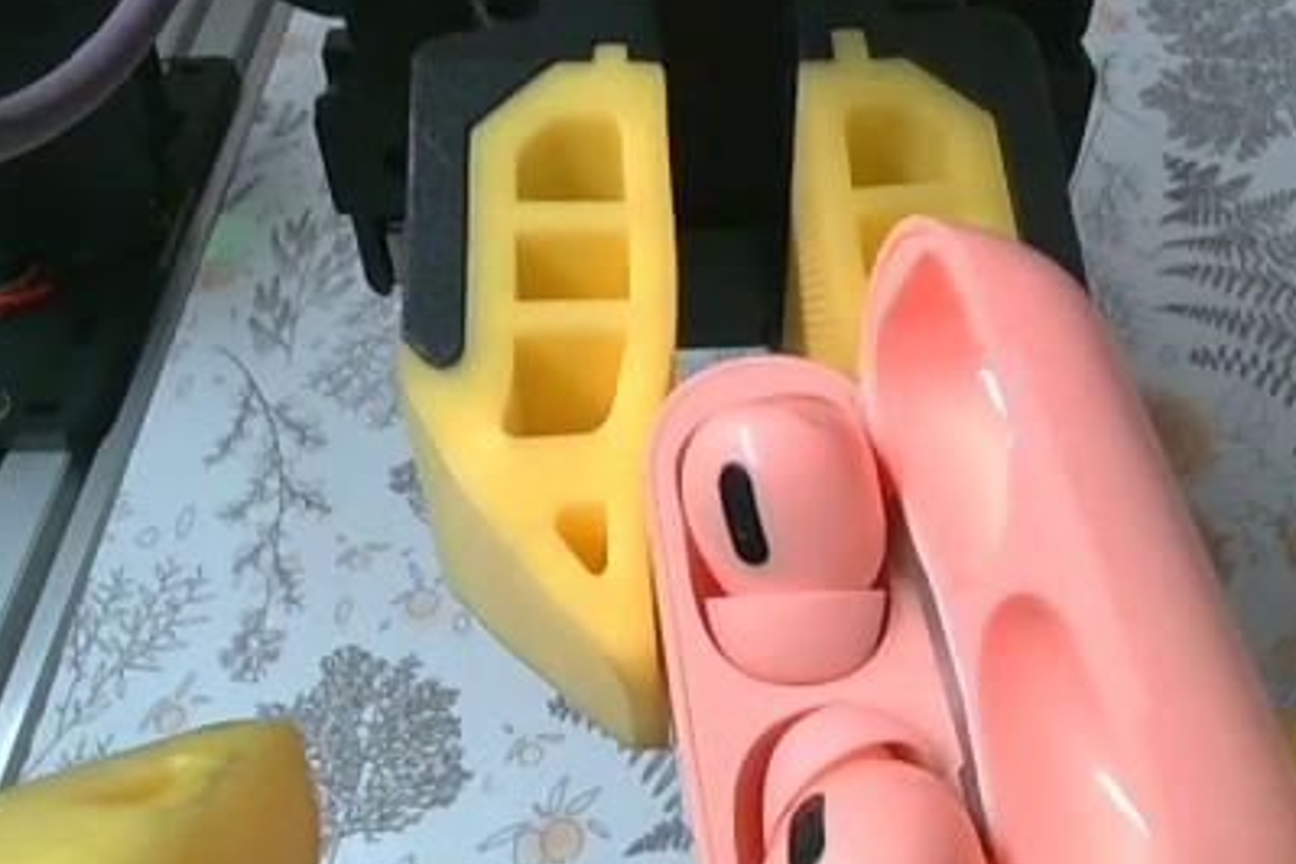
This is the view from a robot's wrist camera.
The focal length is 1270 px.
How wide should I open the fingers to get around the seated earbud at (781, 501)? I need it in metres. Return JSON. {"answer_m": 0.014}
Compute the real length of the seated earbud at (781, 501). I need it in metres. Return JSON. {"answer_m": 0.020}
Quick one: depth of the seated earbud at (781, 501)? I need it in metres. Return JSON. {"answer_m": 0.091}
